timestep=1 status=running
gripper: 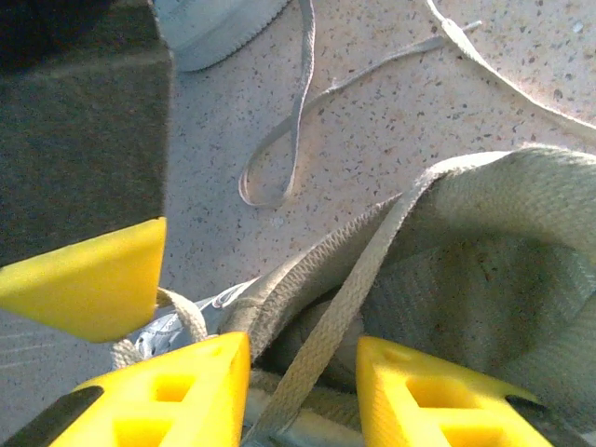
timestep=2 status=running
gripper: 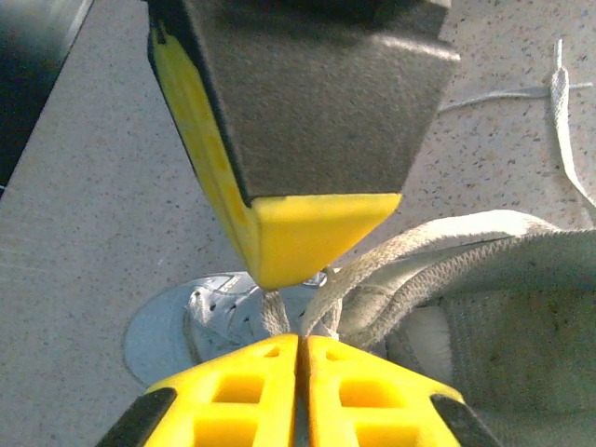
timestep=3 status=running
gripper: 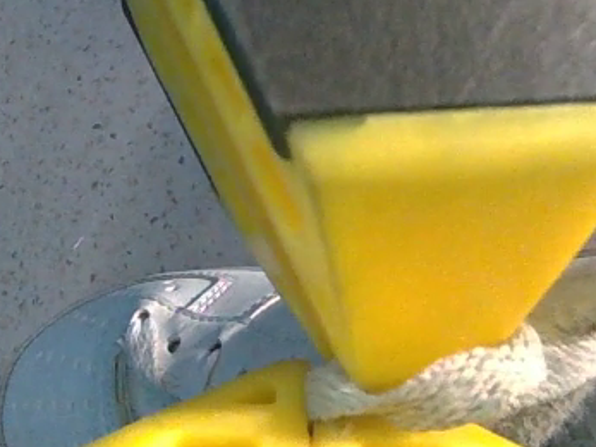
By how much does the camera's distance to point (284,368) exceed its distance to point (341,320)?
2.6 centimetres.
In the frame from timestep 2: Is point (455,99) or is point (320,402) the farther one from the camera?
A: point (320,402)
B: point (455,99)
B: point (455,99)
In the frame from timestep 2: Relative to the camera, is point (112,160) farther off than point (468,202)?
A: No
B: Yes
B: Yes
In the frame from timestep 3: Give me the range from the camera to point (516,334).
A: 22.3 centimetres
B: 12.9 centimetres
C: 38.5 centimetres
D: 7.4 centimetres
D: 7.4 centimetres
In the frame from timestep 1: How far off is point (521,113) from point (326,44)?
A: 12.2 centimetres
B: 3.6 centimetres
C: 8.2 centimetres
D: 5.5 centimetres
A: 12.2 centimetres
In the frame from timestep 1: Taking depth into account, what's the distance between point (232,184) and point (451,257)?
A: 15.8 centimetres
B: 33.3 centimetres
A: 15.8 centimetres
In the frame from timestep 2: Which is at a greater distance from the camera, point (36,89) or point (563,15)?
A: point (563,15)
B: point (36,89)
B: point (36,89)
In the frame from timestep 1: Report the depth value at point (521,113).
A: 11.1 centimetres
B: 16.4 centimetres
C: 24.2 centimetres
B: 16.4 centimetres
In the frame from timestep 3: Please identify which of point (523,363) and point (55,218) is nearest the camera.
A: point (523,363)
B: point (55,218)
A: point (523,363)
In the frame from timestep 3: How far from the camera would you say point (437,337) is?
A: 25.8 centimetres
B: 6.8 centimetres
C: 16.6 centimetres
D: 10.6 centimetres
B: 6.8 centimetres
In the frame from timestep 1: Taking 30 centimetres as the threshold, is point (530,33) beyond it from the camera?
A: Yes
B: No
B: No
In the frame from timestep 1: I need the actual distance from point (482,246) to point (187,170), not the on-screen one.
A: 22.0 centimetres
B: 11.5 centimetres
A: 22.0 centimetres
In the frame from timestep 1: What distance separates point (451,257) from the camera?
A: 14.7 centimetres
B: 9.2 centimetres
A: 14.7 centimetres
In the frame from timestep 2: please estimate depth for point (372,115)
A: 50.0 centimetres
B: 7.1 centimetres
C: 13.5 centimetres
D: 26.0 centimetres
B: 7.1 centimetres
